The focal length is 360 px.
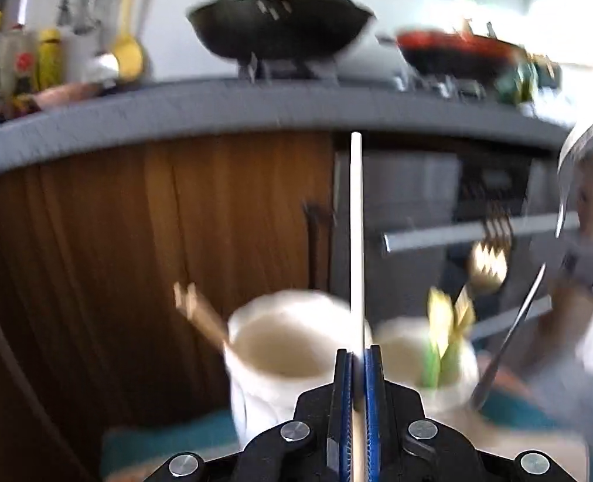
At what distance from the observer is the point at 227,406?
1.715 feet

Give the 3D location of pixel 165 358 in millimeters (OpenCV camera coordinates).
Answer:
(-185, 155, 455)

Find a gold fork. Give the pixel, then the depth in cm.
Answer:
(492, 260), 24.0 cm

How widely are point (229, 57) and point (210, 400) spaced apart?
0.591 meters

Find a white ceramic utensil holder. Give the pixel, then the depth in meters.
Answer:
(272, 354), 0.224 meters

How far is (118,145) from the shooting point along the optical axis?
0.340m

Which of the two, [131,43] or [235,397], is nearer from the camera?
[235,397]

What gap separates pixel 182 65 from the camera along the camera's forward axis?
81.0 centimetres

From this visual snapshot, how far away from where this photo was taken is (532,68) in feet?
2.780

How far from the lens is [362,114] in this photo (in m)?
0.387

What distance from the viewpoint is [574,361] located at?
986mm

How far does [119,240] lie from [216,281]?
131mm

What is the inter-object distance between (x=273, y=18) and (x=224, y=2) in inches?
3.58

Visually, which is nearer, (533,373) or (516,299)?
(516,299)

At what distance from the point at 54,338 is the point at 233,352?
360 mm

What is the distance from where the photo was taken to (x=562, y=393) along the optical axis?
869 millimetres

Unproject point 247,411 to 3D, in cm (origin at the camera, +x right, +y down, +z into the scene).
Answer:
(-3.1, 9.6, 19.0)

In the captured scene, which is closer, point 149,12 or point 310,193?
point 310,193

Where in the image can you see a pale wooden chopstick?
(357,237)

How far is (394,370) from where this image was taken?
0.249 meters
